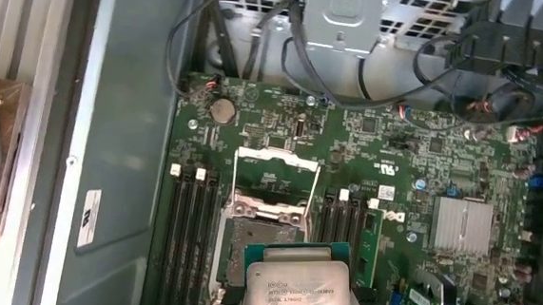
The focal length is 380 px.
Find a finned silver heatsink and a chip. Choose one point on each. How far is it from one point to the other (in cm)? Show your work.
Finned silver heatsink: pixel (462, 224), depth ~ 30.2 cm
Chip: pixel (436, 143), depth ~ 31.5 cm
Offset across the image ~ 6.7 cm
Depth offset = 31.5 - 30.2 = 1.3 cm
Straight-line distance = sqrt(offset across the image**2 + depth offset**2) = sqrt(6.7**2 + 1.3**2) = 6.8 cm
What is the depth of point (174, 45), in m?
0.29
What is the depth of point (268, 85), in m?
0.32
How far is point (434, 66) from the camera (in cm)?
33.4
